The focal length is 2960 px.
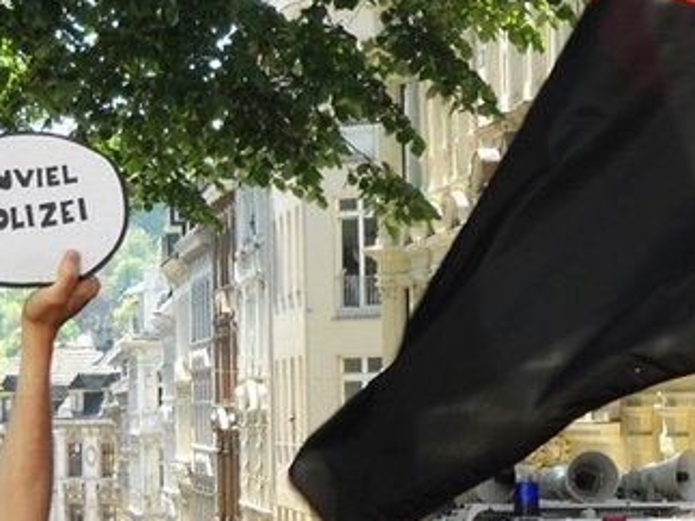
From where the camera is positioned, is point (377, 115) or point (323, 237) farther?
point (323, 237)

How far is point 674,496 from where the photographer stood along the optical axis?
1836 cm

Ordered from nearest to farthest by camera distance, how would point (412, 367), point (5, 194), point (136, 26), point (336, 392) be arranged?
point (5, 194) < point (412, 367) < point (136, 26) < point (336, 392)

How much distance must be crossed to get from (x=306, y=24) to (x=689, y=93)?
43.8ft

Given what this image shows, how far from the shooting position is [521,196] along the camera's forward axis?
6108 mm

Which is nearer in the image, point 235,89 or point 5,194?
point 5,194

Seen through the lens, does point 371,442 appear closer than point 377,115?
Yes

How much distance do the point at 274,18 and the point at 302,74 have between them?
0.72 m

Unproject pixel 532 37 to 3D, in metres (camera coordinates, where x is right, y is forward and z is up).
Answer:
(1.26, 20.06, 1.51)

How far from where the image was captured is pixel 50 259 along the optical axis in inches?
191

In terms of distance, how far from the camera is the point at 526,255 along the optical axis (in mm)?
6024

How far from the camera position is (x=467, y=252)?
6.00 meters

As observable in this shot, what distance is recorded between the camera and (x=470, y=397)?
577cm

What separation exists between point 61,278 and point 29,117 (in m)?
17.4

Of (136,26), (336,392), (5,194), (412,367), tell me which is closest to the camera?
(5,194)

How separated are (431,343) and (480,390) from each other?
0.15m

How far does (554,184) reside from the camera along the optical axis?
6056 mm

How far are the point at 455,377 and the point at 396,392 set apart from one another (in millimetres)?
140

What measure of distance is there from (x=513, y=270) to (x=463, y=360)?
27 cm

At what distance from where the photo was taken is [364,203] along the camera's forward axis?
852 inches

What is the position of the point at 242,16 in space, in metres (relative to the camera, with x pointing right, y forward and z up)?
(-0.66, 18.55, 1.53)

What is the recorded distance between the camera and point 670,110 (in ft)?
20.6

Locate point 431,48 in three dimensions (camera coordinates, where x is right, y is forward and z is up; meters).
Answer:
(0.57, 20.04, 1.44)
